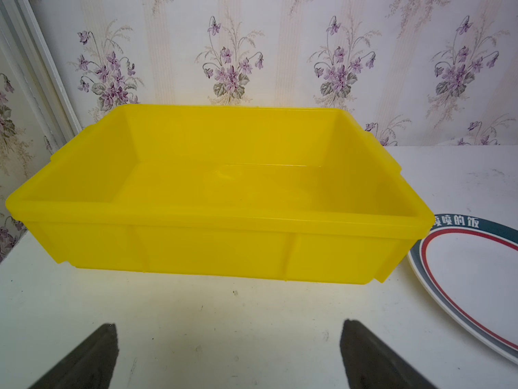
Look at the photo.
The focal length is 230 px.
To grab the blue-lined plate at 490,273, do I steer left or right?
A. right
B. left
A

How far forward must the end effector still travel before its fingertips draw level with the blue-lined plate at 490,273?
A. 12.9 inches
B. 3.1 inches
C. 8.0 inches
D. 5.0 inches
D

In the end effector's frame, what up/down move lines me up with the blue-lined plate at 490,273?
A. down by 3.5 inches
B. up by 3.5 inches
A

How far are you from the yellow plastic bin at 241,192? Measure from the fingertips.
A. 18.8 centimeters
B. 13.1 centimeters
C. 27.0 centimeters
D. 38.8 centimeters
C

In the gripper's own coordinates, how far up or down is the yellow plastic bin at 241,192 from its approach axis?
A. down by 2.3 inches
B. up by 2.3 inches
A

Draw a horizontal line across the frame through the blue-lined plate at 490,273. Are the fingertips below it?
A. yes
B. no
A

